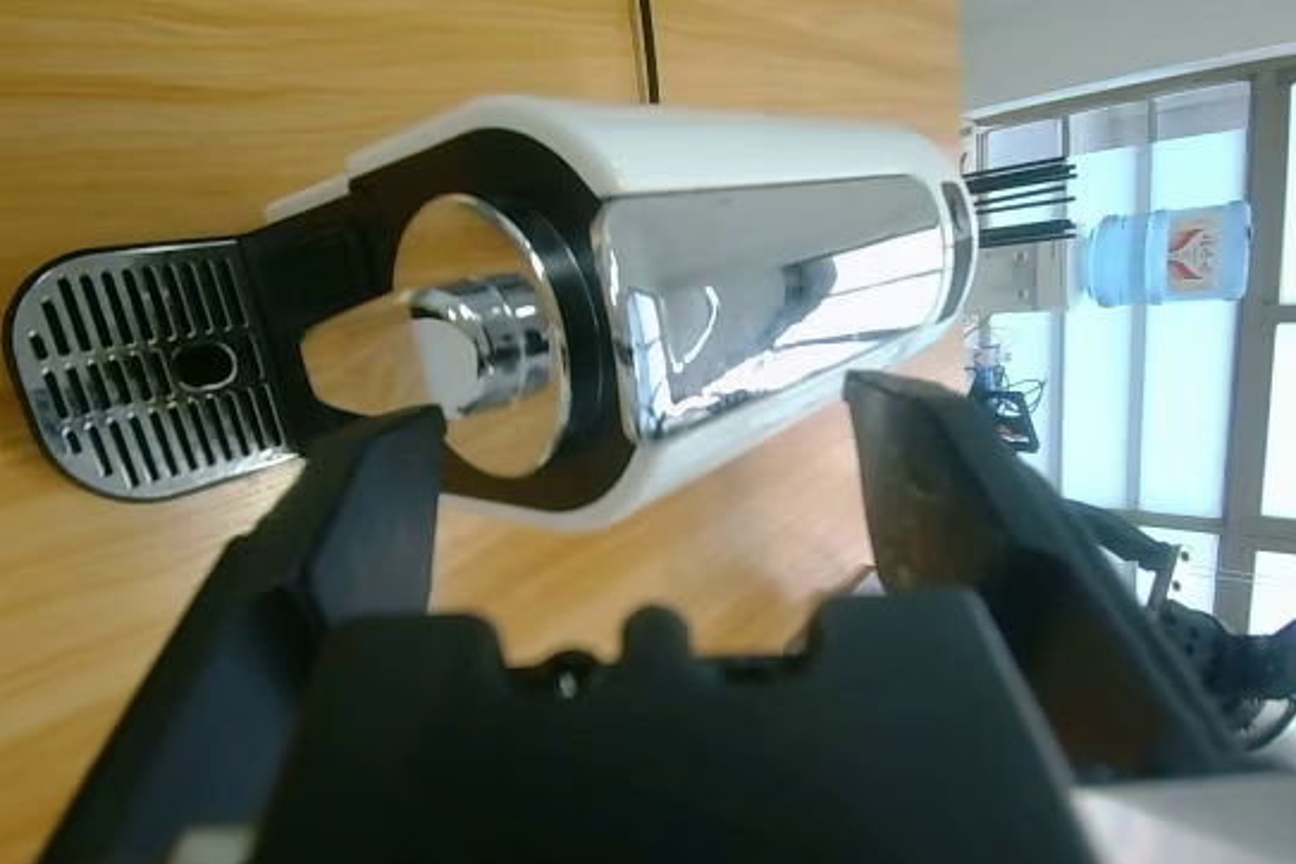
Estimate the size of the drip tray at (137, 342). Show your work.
Physical size ≈ 8.3 cm
Edges: (110, 250), (175, 495)
Size in pixels = √((175 - 110)² + (495 - 250)²) = 253 px
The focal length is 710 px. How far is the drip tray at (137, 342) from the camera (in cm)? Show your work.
Distance = focal length × physical size / size in pixels = 710 × 8.3 / 253 = 23.3 cm
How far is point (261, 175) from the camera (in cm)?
28.4
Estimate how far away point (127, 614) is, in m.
0.261
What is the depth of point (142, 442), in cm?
23.8
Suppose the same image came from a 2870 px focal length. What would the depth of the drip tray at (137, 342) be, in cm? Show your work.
Distance = focal length × physical size / size in pixels = 2870 × 8.3 / 253 = 94.2 cm
